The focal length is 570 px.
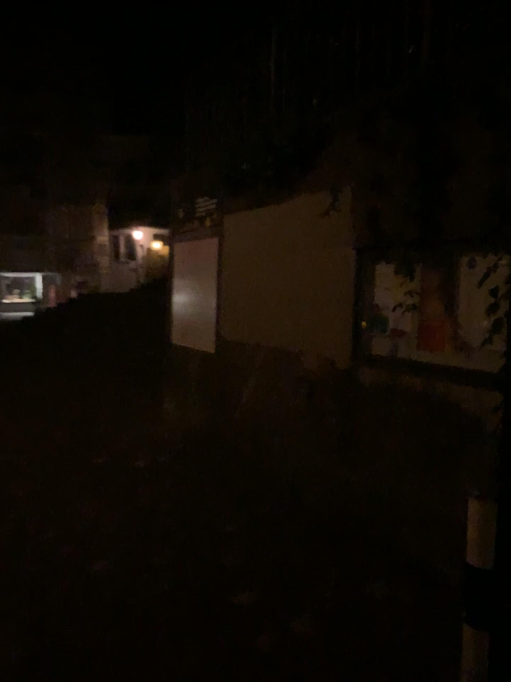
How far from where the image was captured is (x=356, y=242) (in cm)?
310

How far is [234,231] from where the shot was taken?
436cm

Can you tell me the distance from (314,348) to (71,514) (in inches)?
70.8

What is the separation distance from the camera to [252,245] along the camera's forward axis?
409cm

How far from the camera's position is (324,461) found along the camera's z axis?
11.0 feet

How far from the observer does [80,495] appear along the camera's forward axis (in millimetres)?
3812

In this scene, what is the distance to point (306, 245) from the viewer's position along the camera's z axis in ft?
11.5

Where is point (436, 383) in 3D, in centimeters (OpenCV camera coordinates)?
(84, 23, 264)

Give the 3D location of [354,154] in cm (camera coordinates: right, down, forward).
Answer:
(50, -91, 291)

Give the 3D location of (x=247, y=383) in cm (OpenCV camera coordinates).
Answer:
(-5, 36, 417)

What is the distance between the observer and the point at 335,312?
329 centimetres

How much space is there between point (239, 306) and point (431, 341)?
184cm

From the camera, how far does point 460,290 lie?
8.38 feet

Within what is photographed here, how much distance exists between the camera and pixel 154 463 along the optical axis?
440cm
